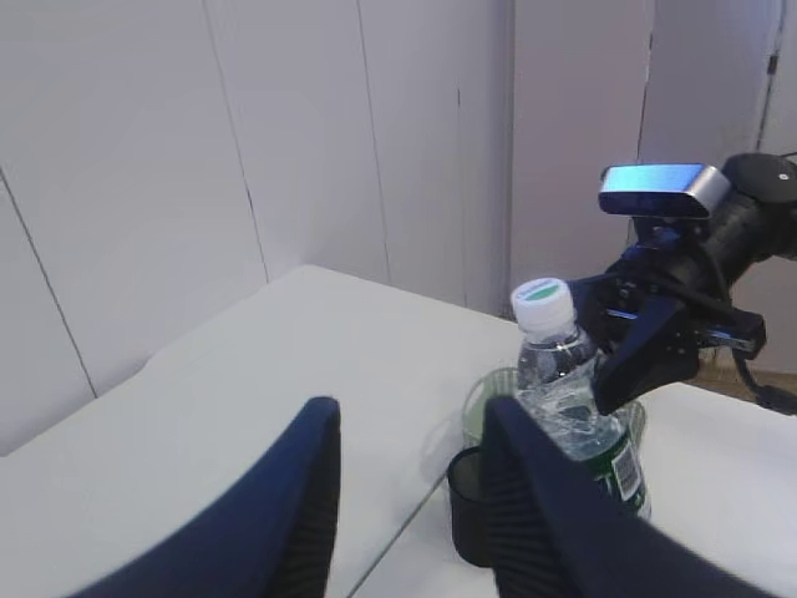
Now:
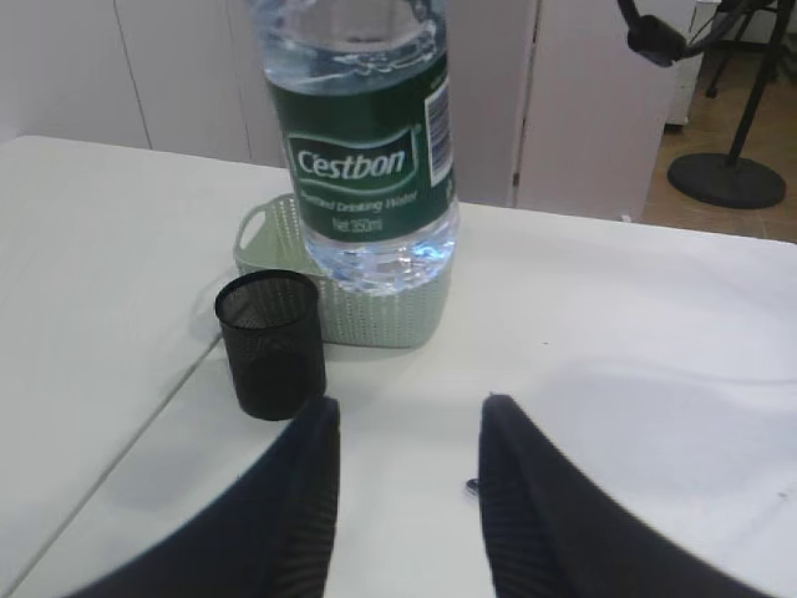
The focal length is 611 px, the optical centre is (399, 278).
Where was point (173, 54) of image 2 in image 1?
[415, 192]
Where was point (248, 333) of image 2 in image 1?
[468, 501]
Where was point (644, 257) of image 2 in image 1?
out of view
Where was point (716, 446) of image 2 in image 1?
out of view
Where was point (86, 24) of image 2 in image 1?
[357, 179]
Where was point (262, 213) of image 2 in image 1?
[482, 384]
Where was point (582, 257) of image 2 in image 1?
[769, 457]
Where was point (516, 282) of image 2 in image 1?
[699, 473]
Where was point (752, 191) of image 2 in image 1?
out of view
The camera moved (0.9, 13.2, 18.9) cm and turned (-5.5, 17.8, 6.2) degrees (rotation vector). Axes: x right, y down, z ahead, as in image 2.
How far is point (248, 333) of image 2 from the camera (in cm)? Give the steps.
Same point in image 1: (468, 501)
Lens distortion: small
Corrected for the turn = (468, 501) rotated by (5.5, -17.8, -6.2) degrees = (298, 439)
Shift in y = 439 - 333 = 106 px
Pixels from centre = 439 - 278 = 161 px
Depth = (focal length × move down - pixels from centre × move ahead) / shift = (611 × 13.2 - 161 × 18.9) / 106 = (8065.2 - 3042.9) / 106 = 5022.3 / 106 = 47.4 cm
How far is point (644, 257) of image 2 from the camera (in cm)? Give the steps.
Same point in image 1: out of view, so can't triangulate
Estimated depth ≈ 72.4 cm
